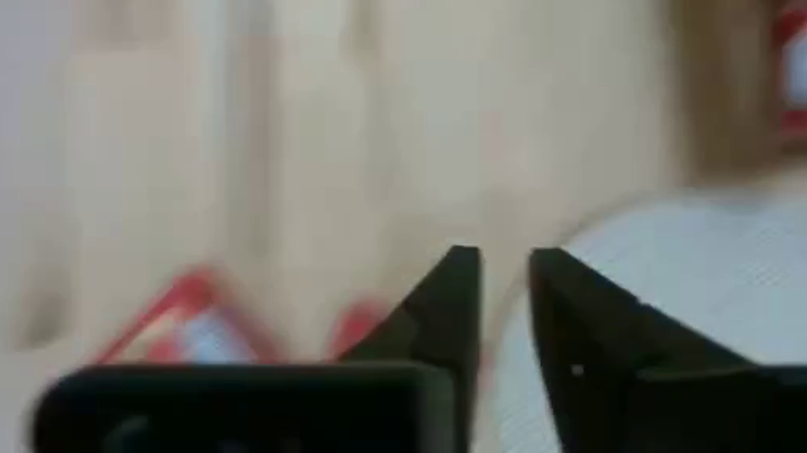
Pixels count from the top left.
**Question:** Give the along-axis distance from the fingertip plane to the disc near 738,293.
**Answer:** 10.3 cm

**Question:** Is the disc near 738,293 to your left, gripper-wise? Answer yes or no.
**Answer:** no

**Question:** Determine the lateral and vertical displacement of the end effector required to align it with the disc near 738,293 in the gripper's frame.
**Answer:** right by 11.9 cm, down by 7.9 cm

